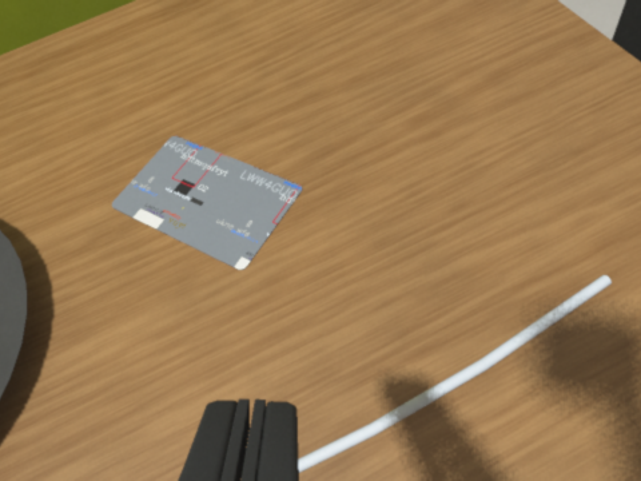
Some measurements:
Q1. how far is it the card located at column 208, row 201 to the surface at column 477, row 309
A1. 13.8 cm

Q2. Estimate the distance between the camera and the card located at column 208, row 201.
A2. 28.5 cm

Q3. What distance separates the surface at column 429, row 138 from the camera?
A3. 29.0 cm

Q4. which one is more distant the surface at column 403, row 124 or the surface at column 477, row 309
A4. the surface at column 403, row 124

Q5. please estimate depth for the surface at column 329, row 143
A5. 29.7 cm

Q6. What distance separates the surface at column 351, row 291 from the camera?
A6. 24.8 cm

